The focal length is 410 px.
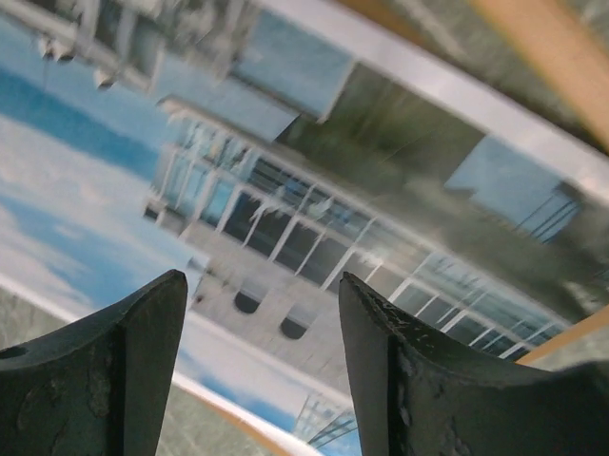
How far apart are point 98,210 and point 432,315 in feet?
0.731

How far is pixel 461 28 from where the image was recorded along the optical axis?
0.174 m

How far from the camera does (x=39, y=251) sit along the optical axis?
0.973ft

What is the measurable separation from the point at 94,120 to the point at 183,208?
0.072 m

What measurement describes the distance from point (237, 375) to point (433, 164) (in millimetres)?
214

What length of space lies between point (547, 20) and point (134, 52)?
0.619 feet

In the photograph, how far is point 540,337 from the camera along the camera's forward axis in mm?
239

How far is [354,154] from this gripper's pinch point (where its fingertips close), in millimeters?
93

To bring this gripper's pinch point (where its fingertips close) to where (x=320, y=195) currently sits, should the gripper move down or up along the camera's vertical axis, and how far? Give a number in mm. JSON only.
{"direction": "up", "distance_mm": 36}

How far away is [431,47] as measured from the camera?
180mm

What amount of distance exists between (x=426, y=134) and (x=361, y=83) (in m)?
0.039

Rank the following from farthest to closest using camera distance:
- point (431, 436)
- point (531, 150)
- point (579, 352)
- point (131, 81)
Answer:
point (579, 352) > point (131, 81) > point (531, 150) > point (431, 436)

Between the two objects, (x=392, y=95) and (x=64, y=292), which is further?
(x=64, y=292)

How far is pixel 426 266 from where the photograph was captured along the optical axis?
23.3 cm

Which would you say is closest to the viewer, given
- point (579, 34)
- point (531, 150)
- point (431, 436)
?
point (431, 436)

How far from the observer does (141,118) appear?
0.225m

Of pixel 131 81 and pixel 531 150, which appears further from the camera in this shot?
pixel 131 81

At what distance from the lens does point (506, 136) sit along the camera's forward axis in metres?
0.191

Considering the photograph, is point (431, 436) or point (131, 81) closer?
point (431, 436)

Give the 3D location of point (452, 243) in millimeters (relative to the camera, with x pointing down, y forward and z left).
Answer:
(8, 222, -78)

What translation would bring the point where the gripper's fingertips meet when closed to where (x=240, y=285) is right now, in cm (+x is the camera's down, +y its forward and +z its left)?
(1.9, 11.8, 2.6)

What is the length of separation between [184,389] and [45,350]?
29.2 centimetres

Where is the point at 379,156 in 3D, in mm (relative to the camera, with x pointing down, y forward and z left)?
(-36, 208, -37)

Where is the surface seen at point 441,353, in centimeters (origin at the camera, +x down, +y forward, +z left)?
(2.4, 7.9, -2.6)

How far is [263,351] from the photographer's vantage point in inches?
11.54

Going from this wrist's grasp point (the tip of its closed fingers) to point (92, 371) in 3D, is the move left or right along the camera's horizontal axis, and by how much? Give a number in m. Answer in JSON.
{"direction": "left", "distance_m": 0.023}

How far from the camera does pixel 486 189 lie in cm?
20.5
